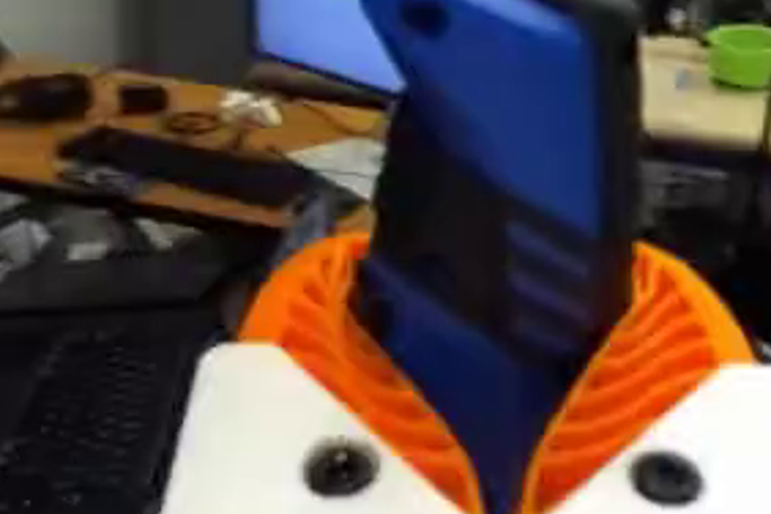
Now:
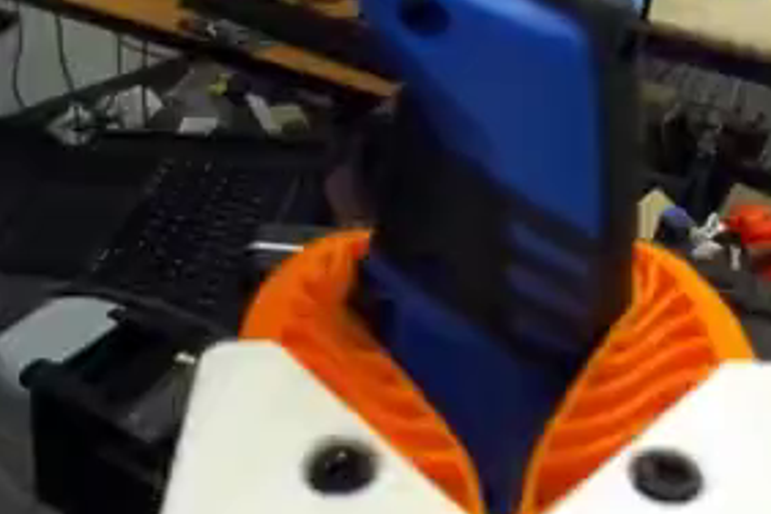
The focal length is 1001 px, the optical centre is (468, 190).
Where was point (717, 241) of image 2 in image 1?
hidden
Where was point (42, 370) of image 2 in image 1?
out of view
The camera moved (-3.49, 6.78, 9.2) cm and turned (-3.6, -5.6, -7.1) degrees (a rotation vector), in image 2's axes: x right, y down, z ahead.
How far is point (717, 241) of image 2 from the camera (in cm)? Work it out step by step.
Same point in image 1: hidden, so can't triangulate
Depth by eye ≈ 106.0 cm
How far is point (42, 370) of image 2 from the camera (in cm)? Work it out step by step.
Same point in image 1: out of view, so can't triangulate
Depth by eye ≈ 37.0 cm
